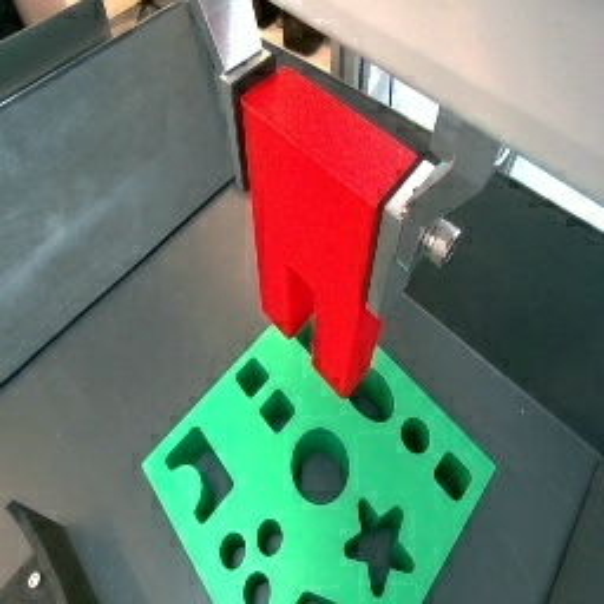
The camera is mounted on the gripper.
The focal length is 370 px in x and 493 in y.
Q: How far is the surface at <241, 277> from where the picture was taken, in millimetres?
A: Approximately 499 mm
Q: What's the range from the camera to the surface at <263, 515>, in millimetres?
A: Approximately 315 mm
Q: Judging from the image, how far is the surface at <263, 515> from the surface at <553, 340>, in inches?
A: Approximately 12.0 in
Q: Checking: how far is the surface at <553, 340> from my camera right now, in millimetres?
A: Approximately 359 mm
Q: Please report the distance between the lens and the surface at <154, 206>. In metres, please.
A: Approximately 0.529 m
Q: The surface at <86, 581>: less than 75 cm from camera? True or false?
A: True
